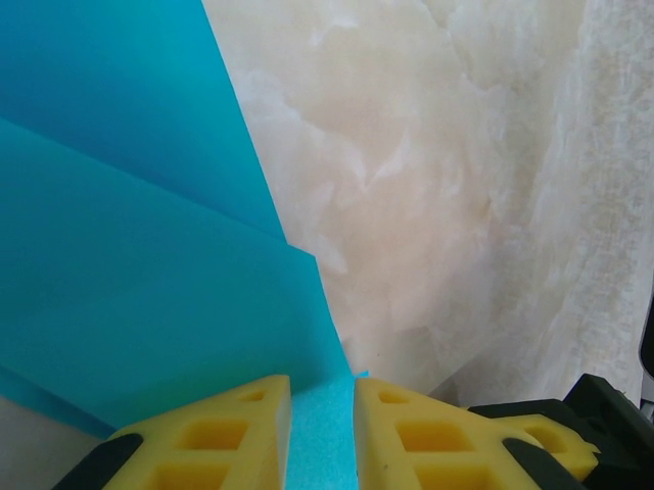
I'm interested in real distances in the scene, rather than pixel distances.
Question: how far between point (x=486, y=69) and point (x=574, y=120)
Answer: They're about 0.103 m apart.

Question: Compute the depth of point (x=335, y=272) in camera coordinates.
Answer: It's about 0.109 m away.

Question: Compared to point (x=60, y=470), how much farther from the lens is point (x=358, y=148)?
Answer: Around 0.039 m, I think.

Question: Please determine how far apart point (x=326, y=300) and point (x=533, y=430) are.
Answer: About 0.072 m, straight-line.

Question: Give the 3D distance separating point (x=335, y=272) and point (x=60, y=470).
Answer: They're about 0.071 m apart.

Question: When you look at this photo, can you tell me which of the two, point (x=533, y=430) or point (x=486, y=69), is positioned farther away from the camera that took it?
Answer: point (x=486, y=69)

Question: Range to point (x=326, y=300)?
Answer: The camera is 0.106 m from point (x=326, y=300).

